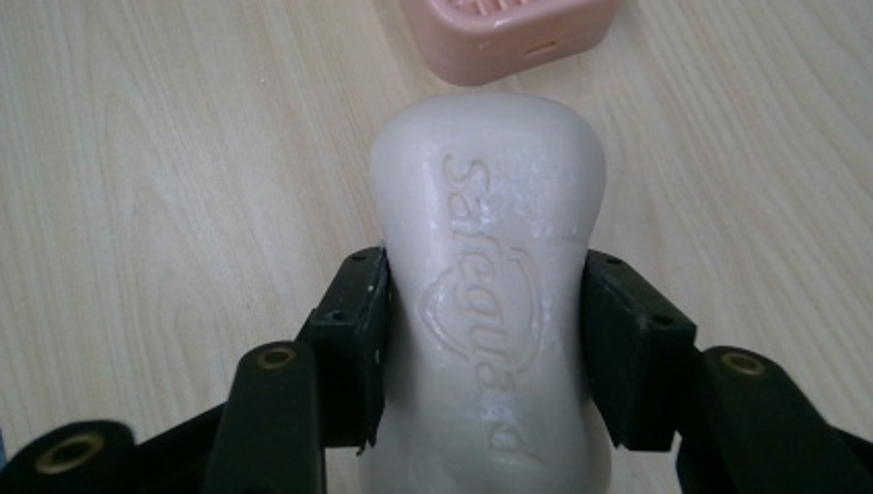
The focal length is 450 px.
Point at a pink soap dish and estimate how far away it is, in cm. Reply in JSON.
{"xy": [482, 38], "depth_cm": 16.0}
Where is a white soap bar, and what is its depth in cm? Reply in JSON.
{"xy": [489, 171], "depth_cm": 7.3}
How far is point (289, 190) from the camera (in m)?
0.180
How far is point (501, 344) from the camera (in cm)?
6.9
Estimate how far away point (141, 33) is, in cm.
18.9
